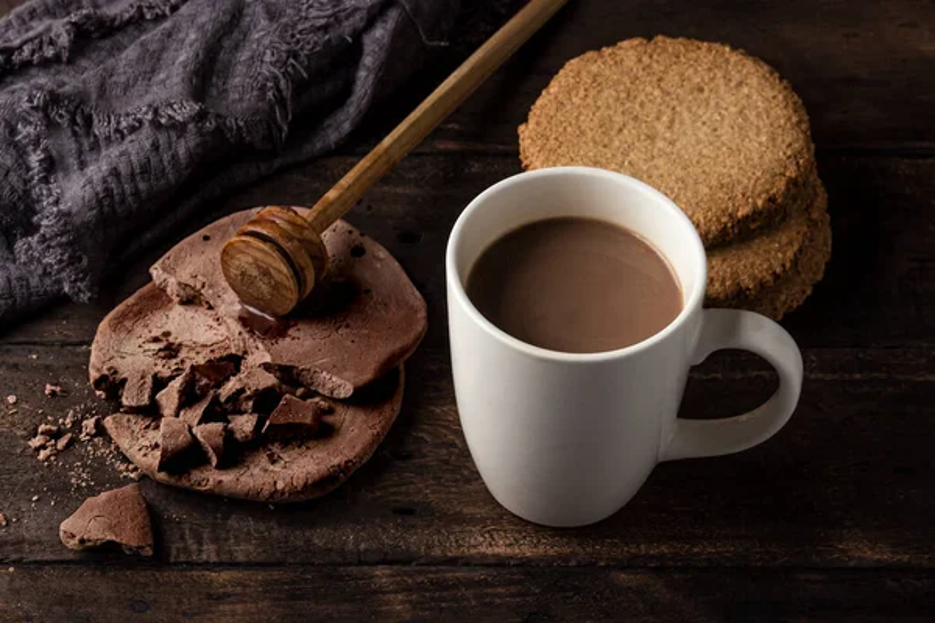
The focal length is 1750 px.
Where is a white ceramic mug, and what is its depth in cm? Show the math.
Location: (596, 397)
Opposite edges: (555, 170), (624, 503)
Apparent size = √((624 - 555)² + (503 - 170)²) = 340 px
Actual size ≈ 10.7 cm
Distance from the camera = focal length × actual size / apparent size = 1750 × 10.7 / 340 = 55.1 cm
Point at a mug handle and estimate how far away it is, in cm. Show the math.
Location: (759, 416)
Opposite edges: (709, 455), (770, 320)
Apparent size = √((770 - 709)² + (455 - 320)²) = 148 px
Actual size ≈ 4.7 cm
Distance from the camera = focal length × actual size / apparent size = 1750 × 4.7 / 148 = 55.6 cm
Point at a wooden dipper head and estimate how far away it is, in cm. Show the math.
Location: (275, 260)
Opposite edges: (245, 304), (303, 218)
Apparent size = √((303 - 245)² + (304 - 218)²) = 104 px
Actual size ≈ 3.7 cm
Distance from the camera = focal length × actual size / apparent size = 1750 × 3.7 / 104 = 62.3 cm
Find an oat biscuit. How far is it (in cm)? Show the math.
Location: (681, 128)
Opposite edges: (544, 94), (812, 162)
Apparent size = √((812 - 544)² + (162 - 94)²) = 276 px
Actual size ≈ 10.5 cm
Distance from the camera = focal length × actual size / apparent size = 1750 × 10.5 / 276 = 66.6 cm
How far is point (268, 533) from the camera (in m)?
0.595
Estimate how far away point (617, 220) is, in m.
0.562
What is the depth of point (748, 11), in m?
0.764
